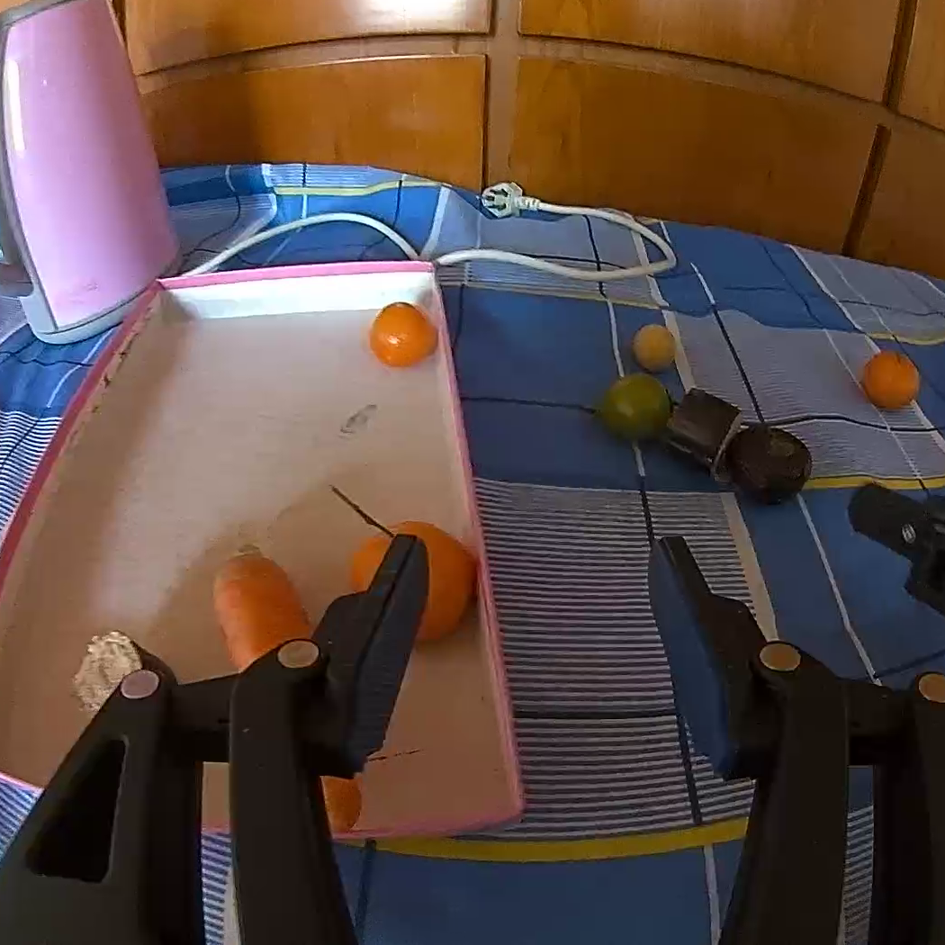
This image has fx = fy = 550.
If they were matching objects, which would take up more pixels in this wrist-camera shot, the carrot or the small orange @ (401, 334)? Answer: the carrot
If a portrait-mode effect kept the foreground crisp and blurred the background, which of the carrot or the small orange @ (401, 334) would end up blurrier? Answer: the small orange
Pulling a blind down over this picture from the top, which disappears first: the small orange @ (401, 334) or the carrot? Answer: the small orange
